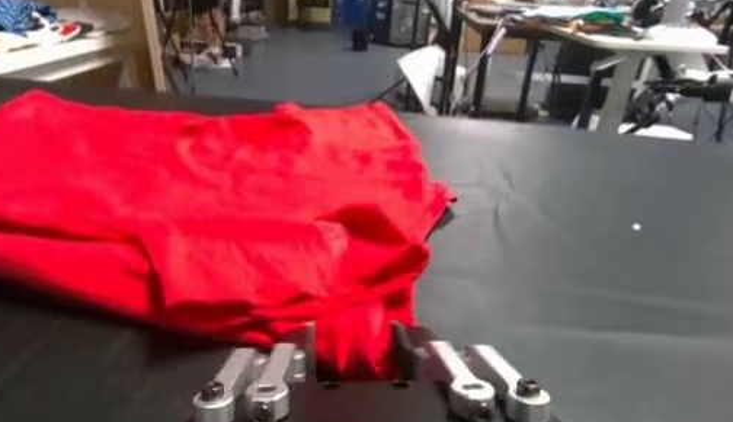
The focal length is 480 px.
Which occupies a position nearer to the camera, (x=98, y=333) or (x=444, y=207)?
(x=98, y=333)

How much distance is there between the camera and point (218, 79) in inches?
160.66

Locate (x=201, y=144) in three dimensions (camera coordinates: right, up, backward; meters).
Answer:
(-0.162, 0.065, -0.460)

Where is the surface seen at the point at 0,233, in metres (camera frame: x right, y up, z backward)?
(-0.214, -0.013, -0.263)

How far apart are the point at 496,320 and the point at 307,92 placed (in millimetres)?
3792

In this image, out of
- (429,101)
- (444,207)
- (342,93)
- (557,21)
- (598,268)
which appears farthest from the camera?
(342,93)

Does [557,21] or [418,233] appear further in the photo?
[557,21]

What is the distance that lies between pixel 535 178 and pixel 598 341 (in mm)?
223

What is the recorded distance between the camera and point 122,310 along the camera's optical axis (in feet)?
0.80

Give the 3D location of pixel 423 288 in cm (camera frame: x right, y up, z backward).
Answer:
(3.5, -4.8, -29.6)

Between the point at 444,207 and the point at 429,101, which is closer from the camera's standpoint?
the point at 444,207

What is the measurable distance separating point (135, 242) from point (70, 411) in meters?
0.10

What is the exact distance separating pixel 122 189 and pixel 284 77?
413.4cm

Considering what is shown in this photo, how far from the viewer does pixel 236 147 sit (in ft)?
1.53

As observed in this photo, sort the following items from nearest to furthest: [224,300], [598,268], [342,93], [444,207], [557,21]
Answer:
[224,300], [598,268], [444,207], [557,21], [342,93]

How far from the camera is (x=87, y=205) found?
0.33 m

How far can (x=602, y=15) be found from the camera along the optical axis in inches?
63.99

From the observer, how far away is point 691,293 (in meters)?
0.31

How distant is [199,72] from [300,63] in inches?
41.22

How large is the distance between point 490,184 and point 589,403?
0.801ft

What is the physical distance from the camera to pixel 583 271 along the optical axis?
0.33 meters

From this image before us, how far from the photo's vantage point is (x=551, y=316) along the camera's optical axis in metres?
0.28

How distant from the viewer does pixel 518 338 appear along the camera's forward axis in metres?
0.26
